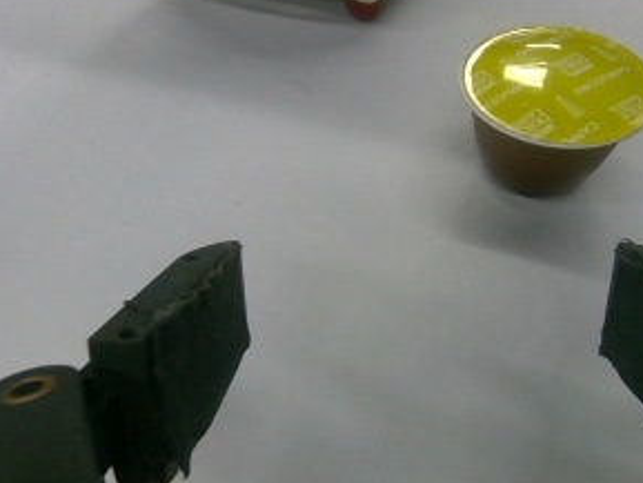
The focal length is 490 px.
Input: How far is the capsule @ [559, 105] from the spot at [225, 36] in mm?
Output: 158 millimeters.
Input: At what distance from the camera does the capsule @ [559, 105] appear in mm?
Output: 118 millimeters.
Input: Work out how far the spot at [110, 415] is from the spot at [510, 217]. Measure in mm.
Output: 122 millimeters.
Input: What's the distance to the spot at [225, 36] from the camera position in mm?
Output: 223 millimeters.
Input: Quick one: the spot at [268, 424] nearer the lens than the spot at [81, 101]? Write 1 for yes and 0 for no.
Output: 1
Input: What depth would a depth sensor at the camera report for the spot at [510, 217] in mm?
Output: 147 millimeters.
